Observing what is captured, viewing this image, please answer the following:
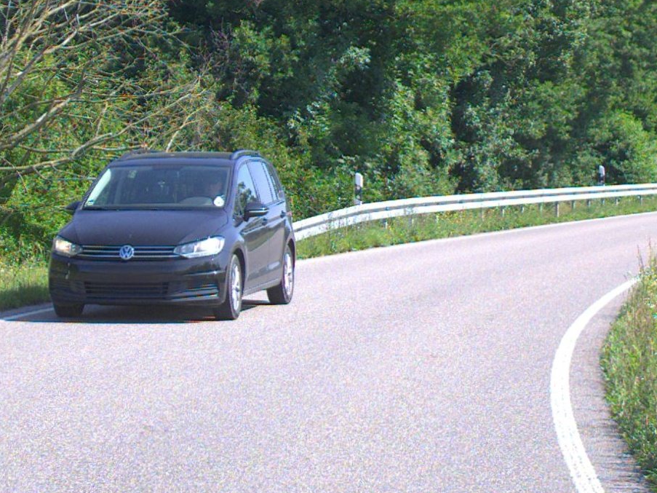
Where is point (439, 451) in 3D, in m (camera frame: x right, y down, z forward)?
(0.58, 1.07, 13.07)

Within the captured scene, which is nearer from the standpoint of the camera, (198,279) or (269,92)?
(198,279)

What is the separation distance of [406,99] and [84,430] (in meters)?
39.1

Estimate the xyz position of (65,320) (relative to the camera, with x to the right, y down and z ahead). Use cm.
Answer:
(-244, 69, 2319)

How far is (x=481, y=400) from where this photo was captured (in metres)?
15.9

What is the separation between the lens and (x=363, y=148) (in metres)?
50.7

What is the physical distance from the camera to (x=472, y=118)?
5827 centimetres

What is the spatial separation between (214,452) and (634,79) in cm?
6088

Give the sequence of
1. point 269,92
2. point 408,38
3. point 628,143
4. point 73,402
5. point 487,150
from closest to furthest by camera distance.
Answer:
point 73,402 → point 269,92 → point 408,38 → point 487,150 → point 628,143

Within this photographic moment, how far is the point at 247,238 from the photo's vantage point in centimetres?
2438

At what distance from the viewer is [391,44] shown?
52.9 metres

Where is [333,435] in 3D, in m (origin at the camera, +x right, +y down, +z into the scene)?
(0.03, 1.04, 13.78)

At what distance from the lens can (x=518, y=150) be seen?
208 ft

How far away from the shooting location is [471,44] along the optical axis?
51.3 m

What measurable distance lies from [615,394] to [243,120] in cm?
2961

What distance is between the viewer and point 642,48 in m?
73.0

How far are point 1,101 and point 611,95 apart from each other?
119 feet

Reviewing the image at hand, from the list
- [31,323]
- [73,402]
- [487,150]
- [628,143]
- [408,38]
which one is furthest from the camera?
[628,143]

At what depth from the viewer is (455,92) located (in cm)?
5756

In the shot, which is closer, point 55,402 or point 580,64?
point 55,402

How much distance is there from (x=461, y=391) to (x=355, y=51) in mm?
32658

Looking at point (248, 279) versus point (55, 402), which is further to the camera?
point (248, 279)

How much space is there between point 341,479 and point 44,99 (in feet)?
107
